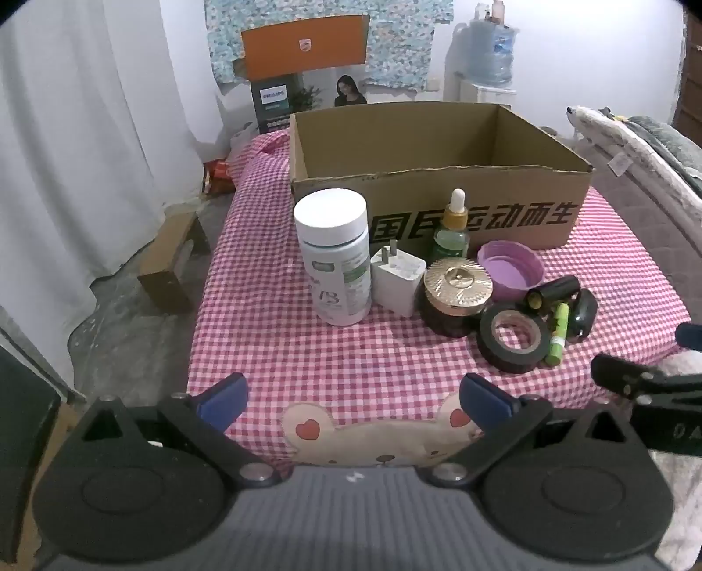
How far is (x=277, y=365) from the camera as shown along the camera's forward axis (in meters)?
0.27

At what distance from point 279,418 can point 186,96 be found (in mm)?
1537

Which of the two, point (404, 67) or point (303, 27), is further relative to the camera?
point (404, 67)

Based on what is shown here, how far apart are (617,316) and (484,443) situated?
31.8cm

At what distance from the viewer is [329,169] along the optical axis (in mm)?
460

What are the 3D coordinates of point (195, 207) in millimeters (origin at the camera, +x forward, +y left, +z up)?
(1393, 762, 443)

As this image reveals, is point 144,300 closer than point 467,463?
No

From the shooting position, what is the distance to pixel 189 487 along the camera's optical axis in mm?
50

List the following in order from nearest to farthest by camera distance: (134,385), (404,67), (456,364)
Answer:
(456,364) → (134,385) → (404,67)

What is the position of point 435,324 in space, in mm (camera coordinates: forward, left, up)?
(271, -68, -21)

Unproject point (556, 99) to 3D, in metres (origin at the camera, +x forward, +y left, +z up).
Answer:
(1.642, -1.418, 1.400)

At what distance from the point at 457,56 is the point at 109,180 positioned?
76.84 inches

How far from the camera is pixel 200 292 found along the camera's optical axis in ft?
3.30

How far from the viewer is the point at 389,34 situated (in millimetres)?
1408

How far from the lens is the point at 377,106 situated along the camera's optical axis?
1.319 feet

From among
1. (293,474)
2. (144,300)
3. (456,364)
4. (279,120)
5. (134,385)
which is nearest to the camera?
(293,474)

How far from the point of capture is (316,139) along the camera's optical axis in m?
0.42

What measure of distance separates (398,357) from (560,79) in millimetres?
2430

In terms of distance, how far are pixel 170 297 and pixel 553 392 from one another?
99.7cm

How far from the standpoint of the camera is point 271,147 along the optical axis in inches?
22.21

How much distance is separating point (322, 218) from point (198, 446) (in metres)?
0.18

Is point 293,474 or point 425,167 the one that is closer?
point 293,474

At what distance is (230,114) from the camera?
1.67 m
